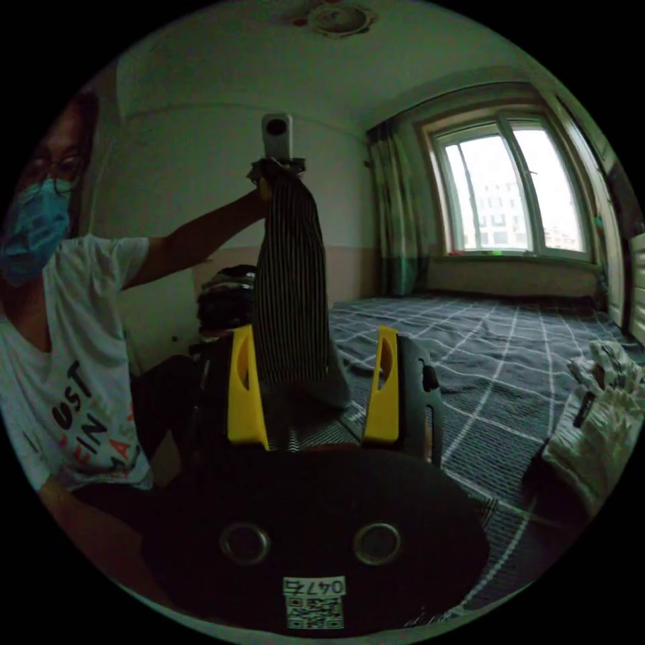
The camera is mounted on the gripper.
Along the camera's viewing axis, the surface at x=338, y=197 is 2.4 m out.
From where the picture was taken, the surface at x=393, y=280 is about 2.7 m away.
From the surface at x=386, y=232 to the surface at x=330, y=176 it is 1.2 m.
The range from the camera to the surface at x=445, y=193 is 2.1 m.
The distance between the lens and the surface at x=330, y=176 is 2.3 m.
